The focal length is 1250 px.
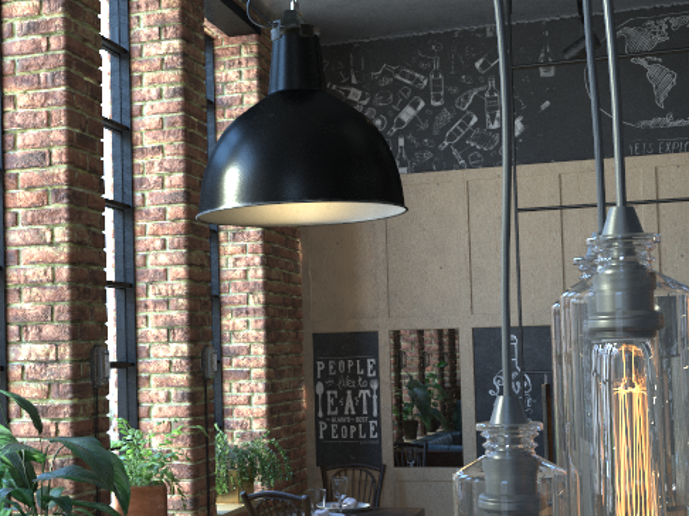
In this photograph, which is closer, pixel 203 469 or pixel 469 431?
pixel 203 469

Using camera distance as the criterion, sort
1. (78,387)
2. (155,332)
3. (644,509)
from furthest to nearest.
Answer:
(155,332) > (78,387) > (644,509)

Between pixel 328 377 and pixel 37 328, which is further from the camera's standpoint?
pixel 328 377

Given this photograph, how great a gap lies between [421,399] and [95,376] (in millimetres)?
3178

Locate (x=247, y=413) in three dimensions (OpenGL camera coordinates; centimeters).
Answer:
(-50, -81, -646)

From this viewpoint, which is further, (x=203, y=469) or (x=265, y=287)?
(x=265, y=287)

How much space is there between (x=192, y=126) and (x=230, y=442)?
1.86 metres

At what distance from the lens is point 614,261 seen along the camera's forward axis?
0.80 m

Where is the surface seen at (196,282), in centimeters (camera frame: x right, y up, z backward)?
(-65, -11, -543)

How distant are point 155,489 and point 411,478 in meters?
2.58

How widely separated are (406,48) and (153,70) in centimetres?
223

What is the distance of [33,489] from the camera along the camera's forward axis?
3720mm

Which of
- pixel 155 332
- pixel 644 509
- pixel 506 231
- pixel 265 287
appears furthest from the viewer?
pixel 265 287

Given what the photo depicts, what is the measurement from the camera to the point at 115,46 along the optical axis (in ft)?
17.4

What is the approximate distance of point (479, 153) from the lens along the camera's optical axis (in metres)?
7.14

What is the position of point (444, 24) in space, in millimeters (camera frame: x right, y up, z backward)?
(532, 1285, -7119)

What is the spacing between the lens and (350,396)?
23.5 feet

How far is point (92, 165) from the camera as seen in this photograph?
4.34 metres

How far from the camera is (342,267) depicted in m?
7.23

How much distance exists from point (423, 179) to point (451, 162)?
18 cm

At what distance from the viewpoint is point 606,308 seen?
78 centimetres

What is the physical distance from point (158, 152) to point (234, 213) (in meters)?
2.12

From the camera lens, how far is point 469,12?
6.89 meters
